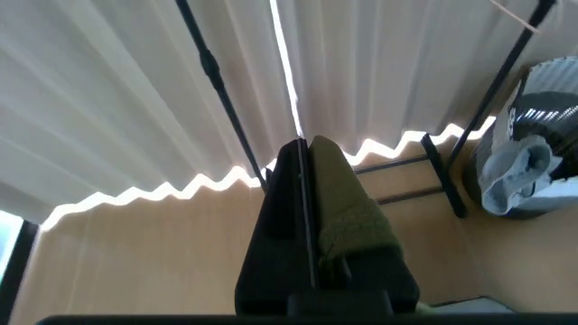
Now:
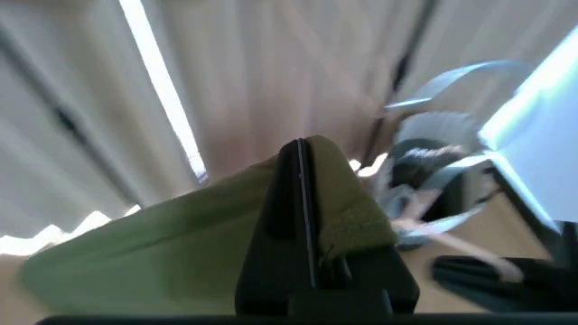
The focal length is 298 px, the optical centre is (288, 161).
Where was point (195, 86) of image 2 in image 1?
[307, 41]
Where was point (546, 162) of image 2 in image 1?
out of view
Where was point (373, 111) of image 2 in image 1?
[492, 62]
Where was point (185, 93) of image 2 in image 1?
[298, 49]
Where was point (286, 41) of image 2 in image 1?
out of view
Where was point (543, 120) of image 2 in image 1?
out of view
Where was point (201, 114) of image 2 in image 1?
[309, 72]
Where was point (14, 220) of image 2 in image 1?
[147, 174]
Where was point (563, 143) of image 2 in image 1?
out of view
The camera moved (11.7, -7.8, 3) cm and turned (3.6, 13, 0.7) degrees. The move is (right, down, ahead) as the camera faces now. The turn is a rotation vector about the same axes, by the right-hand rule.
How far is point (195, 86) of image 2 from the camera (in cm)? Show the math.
Match in image 1: (307, 41)
Lens distortion: small
Without the rotation = (307, 41) rotated by (-3.6, -13, -0.7) degrees = (238, 61)
Disparity in x = 238 - 195 = 43 px
Pixels from centre = 238 - 288 = -50 px
Depth = (focal length * move right - pixels from centre * move ahead) / disparity = (298 * 11.7 - (-50) * 3) / 43 = (3486.6 - (-150)) / 43 = 3636.6 / 43 = 84.6 cm
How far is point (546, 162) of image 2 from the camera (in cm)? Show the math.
Match in image 1: out of view, so can't triangulate
Depth by eye: about 123.4 cm
